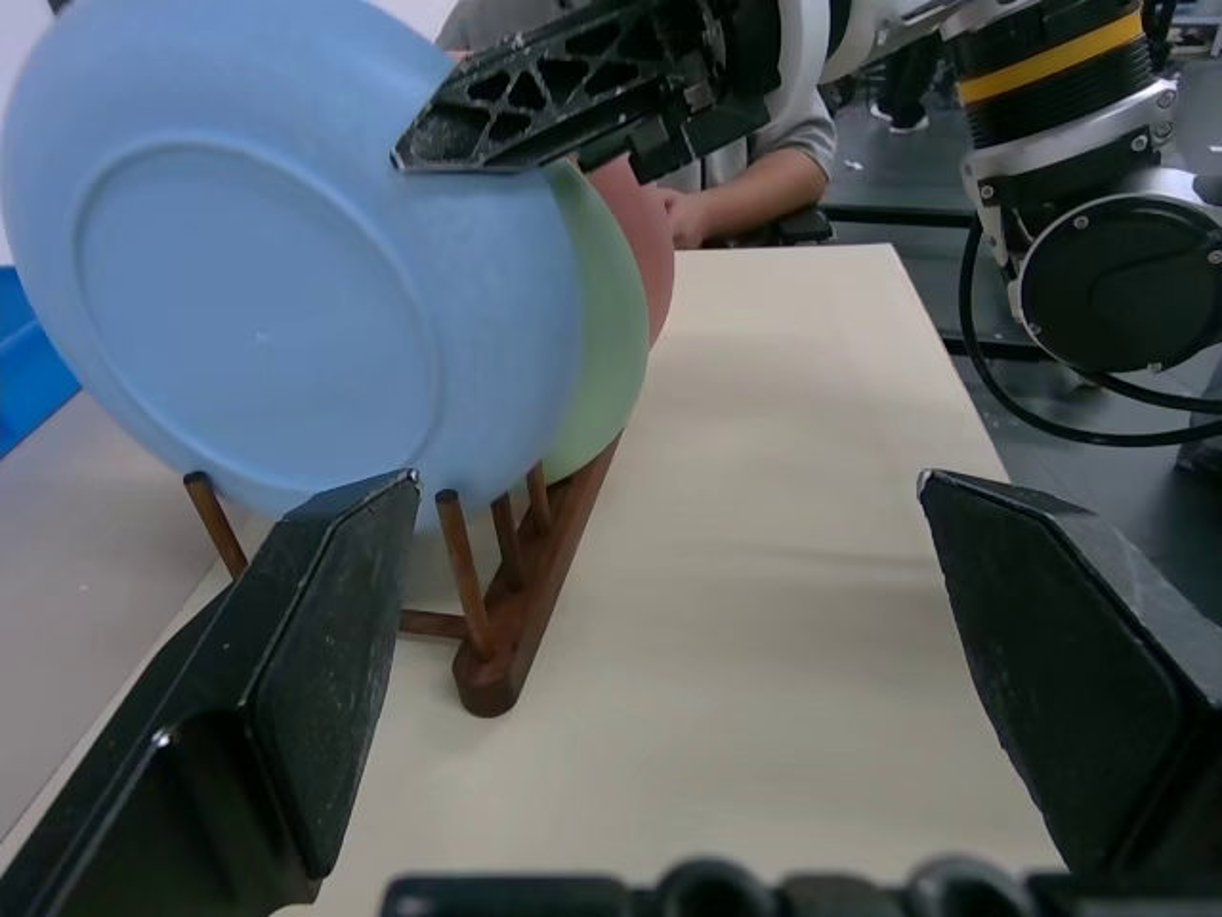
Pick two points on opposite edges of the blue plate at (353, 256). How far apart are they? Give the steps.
Physical size ≈ 16.2 cm
Endpoints: (16, 256), (573, 256)
Apparent size = 573 - 16 = 557 px
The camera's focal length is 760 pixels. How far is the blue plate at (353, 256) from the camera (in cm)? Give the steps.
Distance = focal length * physical size / apparent size = 760 * 16.2 / 557 = 22.1 cm
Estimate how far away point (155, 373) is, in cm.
23.1
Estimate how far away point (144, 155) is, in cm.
18.5
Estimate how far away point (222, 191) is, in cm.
18.7
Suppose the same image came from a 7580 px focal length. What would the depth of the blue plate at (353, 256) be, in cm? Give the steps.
Distance = focal length * physical size / apparent size = 7580 * 16.2 / 557 = 220.5 cm
